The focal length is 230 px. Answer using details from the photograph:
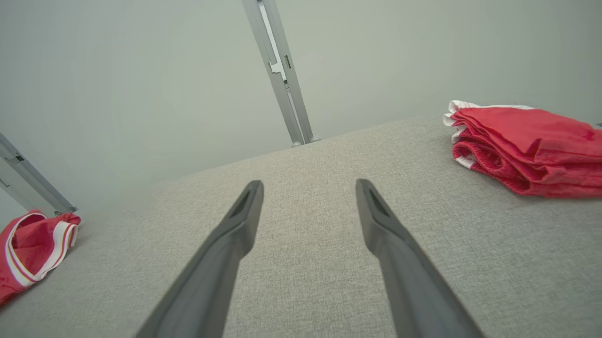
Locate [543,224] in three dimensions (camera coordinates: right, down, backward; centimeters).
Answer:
(21.4, 4.9, -19.5)

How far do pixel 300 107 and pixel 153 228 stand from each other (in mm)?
523

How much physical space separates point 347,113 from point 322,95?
0.098 m

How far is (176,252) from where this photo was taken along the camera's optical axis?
0.292 metres

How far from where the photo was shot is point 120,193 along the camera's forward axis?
887 millimetres

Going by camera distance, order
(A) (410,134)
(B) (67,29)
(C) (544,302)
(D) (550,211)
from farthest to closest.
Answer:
(B) (67,29)
(A) (410,134)
(D) (550,211)
(C) (544,302)

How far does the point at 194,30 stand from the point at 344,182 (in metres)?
0.599

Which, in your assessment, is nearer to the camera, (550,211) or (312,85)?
(550,211)

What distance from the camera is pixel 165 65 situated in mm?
655

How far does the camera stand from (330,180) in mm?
327

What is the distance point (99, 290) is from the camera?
27.7 cm

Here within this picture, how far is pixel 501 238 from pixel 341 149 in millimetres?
248

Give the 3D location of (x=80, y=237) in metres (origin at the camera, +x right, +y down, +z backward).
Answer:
(-0.396, 0.124, -0.402)

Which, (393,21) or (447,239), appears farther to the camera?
(393,21)

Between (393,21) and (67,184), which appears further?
(67,184)

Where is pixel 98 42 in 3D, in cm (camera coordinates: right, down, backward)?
(-56.4, -35.5, -61.6)

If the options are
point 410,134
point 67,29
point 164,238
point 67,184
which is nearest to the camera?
point 164,238

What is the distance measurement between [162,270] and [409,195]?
0.996 ft

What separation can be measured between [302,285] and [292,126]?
60.1 centimetres

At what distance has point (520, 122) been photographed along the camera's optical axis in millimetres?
267

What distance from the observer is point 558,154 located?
7.57 inches

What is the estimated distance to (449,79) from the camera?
0.677m

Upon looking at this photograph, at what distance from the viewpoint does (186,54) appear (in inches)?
25.28
